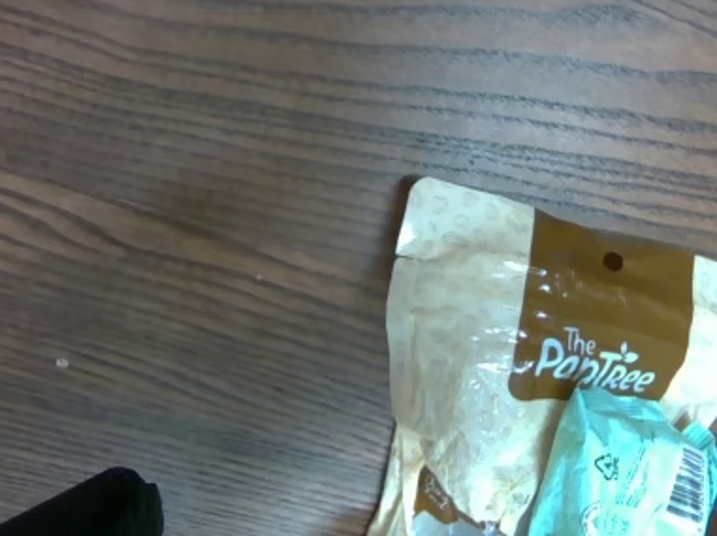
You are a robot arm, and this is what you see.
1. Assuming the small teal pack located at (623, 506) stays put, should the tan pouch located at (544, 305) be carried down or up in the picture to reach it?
down
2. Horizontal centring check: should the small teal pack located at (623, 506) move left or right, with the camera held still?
left
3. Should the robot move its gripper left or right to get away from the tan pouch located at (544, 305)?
left
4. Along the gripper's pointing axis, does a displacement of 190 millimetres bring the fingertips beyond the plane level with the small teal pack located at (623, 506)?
Yes
